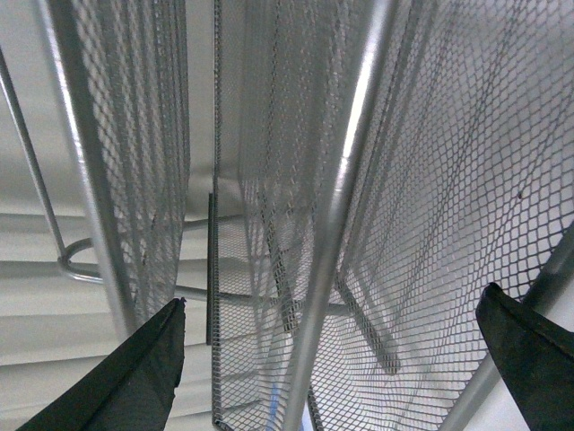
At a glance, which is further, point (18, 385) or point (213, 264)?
point (18, 385)

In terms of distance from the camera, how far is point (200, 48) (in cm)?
35.9

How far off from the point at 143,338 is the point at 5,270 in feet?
1.540

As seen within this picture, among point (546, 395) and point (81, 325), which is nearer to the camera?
point (546, 395)

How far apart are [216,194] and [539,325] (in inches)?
14.37

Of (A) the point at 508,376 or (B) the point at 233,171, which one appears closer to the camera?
(A) the point at 508,376

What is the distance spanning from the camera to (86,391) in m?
0.066

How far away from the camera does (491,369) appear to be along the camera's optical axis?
0.345 ft

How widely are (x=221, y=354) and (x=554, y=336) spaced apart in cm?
20.3

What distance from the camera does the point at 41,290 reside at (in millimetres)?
450

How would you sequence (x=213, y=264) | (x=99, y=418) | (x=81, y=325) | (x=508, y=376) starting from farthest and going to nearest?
(x=81, y=325), (x=213, y=264), (x=508, y=376), (x=99, y=418)

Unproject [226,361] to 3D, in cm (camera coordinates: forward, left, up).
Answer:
(23.3, 4.0, -9.3)

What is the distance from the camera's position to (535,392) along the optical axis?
81 mm

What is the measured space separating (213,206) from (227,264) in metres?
0.093

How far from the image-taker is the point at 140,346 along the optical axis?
79mm

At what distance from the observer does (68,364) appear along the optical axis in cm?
54.4

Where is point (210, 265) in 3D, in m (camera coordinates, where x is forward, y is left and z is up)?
(0.315, 0.068, -0.040)

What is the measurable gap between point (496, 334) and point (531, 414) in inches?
0.73

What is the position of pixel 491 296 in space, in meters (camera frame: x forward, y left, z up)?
(0.094, -0.054, -0.020)

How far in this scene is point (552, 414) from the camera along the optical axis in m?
0.077

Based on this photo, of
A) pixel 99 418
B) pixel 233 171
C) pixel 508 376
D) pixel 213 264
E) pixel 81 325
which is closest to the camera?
pixel 99 418

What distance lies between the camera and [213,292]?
29.0cm

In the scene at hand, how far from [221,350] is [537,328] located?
202 mm
